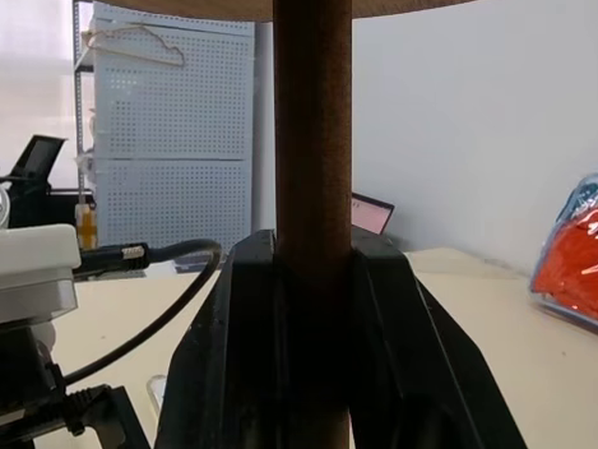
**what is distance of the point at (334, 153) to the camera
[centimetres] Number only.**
7.7

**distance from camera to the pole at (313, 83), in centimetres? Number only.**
7.7

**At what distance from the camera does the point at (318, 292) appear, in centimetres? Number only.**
7.8

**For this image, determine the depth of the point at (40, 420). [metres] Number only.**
0.183

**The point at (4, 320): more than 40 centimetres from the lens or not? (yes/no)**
No.

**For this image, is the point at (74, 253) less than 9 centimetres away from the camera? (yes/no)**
No.

